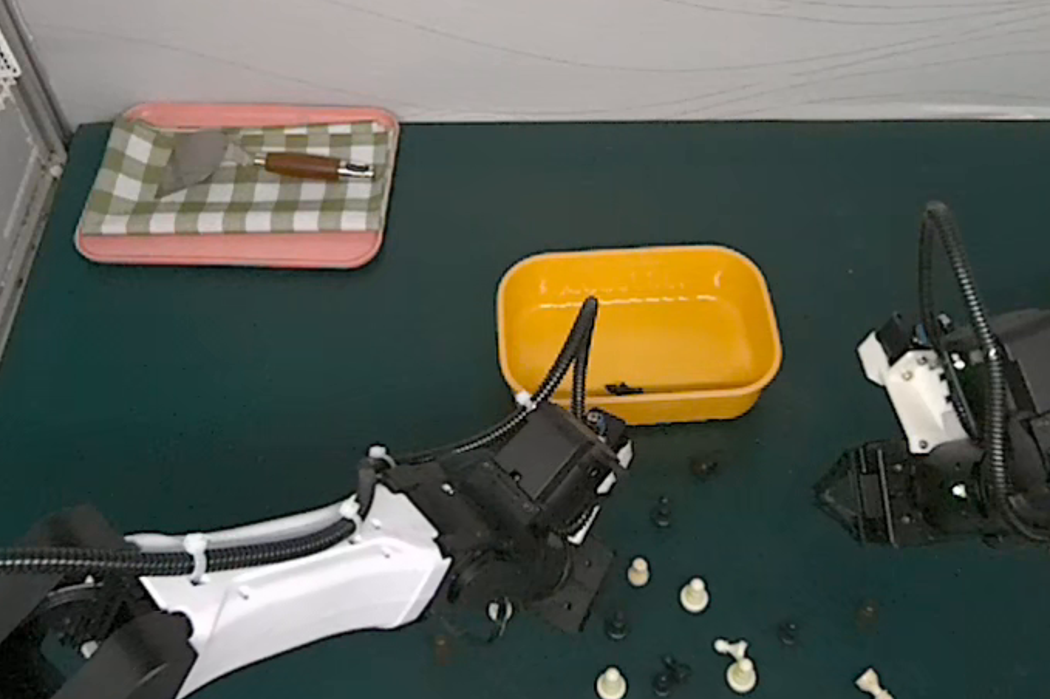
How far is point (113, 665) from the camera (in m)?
0.443
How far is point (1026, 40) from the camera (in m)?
1.181
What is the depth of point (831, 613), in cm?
88.7
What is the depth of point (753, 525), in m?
0.953
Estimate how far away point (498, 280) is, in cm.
102.9
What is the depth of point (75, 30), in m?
1.152
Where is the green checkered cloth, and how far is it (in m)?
(238, 194), 1.173 m
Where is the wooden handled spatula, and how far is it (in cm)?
(195, 153), 120.7 cm
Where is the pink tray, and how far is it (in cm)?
(175, 249), 112.9 cm
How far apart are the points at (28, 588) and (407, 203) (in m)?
0.727
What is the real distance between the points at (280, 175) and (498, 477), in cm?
58.3
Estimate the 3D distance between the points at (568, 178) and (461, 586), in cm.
61.2
